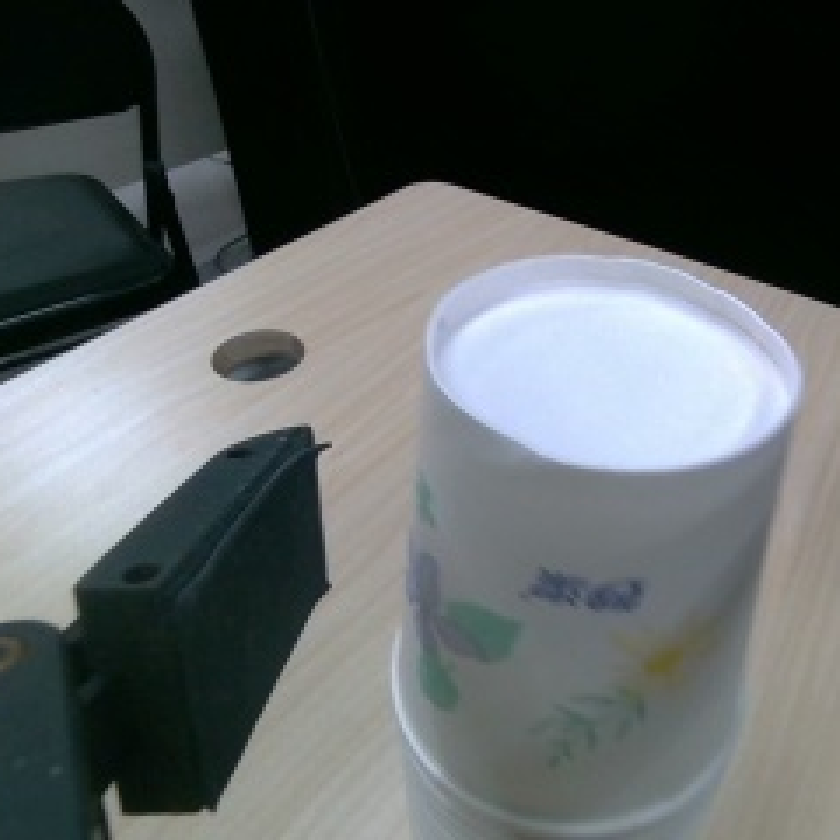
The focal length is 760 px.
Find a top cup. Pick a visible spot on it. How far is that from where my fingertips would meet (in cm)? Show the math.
Where the fingertips would meet: pixel (593, 470), depth ≈ 11.4 cm
Top cup: pixel (593, 526), depth ≈ 10.2 cm
Ahead = object depth − fingertip depth = 10.2 − 11.4 = -1.2 cm
Right of the fingertips ≈ -0.1 cm
Down from the fingertips ≈ 0.7 cm
Straight-line distance = √(ahead² + right² + down²) = √((-1.2)² + (-0.1)² + 0.7²) = 1.4 cm
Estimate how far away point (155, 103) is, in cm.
89.2
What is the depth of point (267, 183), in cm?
135.4
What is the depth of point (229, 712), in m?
0.073
